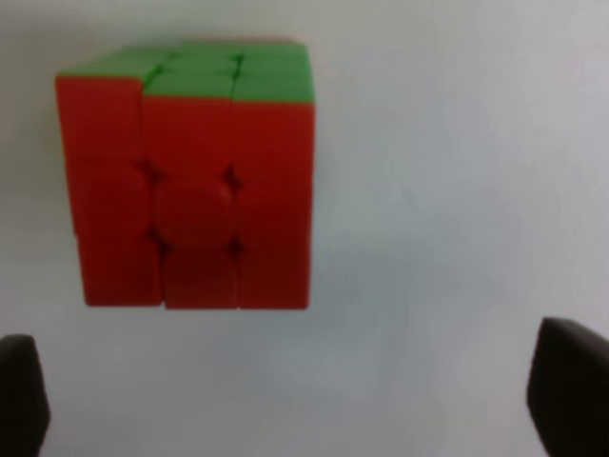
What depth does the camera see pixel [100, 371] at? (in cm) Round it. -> About 23 cm.
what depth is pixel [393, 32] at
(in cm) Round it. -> About 18 cm.
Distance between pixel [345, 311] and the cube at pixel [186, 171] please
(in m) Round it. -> About 0.11 m.
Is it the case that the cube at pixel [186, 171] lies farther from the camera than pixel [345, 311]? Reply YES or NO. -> NO.
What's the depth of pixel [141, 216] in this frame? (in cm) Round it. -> About 14 cm.
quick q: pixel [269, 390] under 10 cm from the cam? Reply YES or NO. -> NO.
